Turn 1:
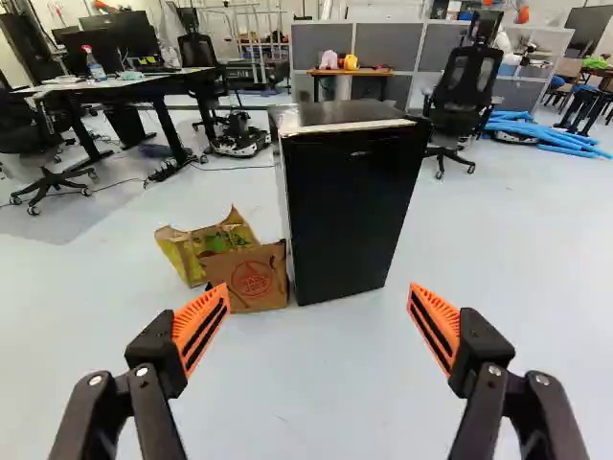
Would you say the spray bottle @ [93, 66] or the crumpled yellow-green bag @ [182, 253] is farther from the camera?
spray bottle
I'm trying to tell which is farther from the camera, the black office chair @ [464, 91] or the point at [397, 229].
black office chair @ [464, 91]
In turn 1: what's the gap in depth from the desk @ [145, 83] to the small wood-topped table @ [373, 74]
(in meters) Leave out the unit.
0.97
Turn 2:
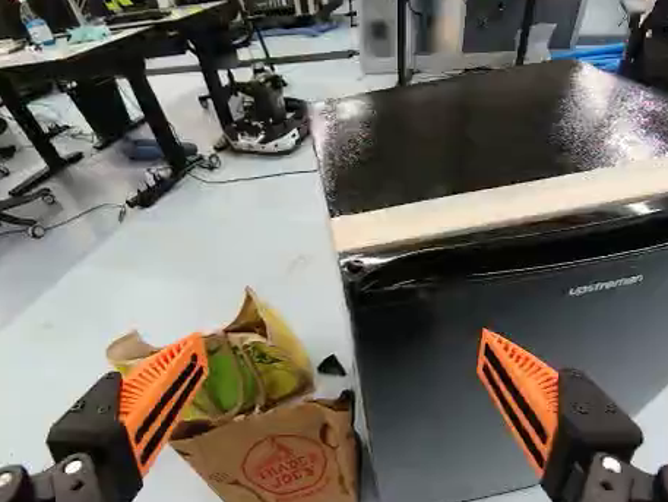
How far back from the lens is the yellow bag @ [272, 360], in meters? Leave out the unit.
0.92
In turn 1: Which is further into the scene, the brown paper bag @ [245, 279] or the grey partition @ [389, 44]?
grey partition
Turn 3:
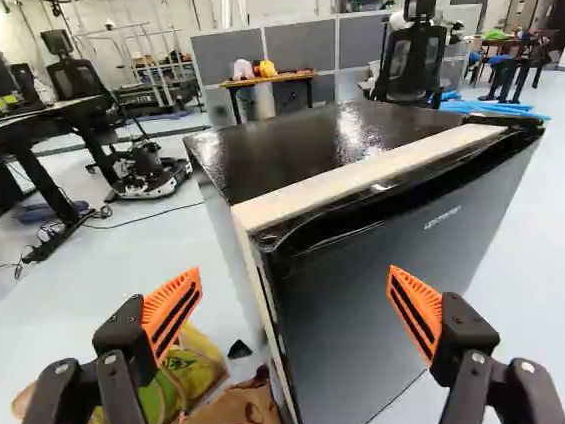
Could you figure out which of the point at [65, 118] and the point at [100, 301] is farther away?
point at [65, 118]
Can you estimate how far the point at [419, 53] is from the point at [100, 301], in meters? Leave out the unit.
2.31
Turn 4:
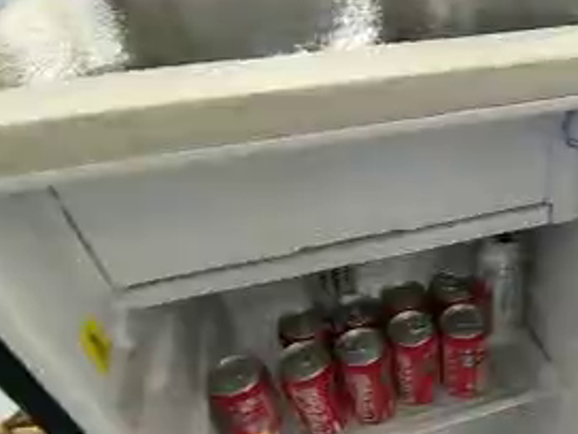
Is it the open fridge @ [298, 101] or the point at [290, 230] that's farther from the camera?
point at [290, 230]
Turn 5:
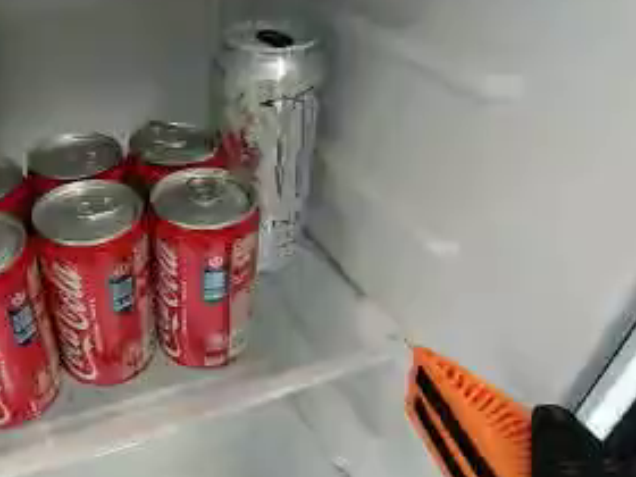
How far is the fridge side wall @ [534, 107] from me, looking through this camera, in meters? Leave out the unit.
0.24
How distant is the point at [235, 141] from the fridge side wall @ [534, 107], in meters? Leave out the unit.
0.16
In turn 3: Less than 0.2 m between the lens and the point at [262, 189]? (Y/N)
N
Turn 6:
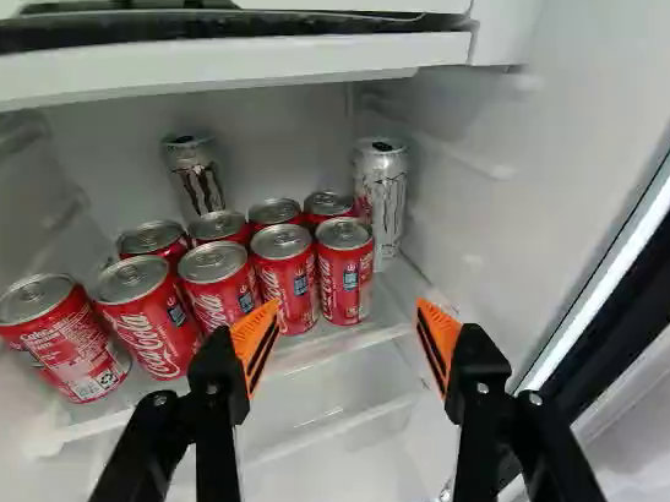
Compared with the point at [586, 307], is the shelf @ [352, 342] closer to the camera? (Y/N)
N
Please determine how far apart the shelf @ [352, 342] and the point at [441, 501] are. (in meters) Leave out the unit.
0.41
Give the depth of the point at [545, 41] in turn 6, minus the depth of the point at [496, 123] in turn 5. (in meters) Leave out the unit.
-0.09
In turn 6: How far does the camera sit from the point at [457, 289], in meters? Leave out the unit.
0.31
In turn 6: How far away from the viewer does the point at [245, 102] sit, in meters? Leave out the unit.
0.40
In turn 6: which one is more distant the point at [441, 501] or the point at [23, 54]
point at [441, 501]
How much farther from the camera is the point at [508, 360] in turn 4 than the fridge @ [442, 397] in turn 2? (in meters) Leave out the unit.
0.18
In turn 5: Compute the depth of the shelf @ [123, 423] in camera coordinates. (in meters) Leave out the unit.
0.26
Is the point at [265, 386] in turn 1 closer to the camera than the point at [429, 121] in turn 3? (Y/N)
N
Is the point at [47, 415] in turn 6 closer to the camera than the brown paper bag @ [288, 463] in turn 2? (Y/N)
Y
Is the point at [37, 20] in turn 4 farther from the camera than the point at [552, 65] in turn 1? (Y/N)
N
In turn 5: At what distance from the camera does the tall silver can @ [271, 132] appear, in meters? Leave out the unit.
0.32
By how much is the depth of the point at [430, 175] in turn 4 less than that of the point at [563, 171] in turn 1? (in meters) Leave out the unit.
1.83
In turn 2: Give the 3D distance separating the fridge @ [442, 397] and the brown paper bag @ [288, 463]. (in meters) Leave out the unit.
0.46
